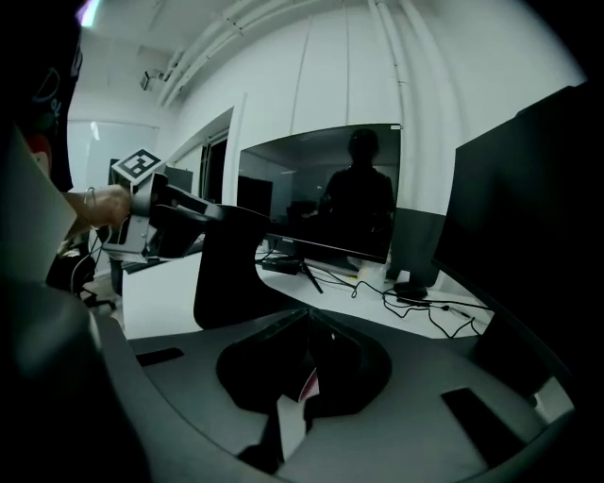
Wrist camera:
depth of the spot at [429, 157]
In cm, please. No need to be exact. 39 cm
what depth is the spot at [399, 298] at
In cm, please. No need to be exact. 35 cm
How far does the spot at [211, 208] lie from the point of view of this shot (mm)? 185 mm
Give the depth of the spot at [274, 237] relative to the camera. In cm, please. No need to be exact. 52 cm
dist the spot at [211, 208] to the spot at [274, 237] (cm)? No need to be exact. 33 cm
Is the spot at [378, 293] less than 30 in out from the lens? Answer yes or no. Yes
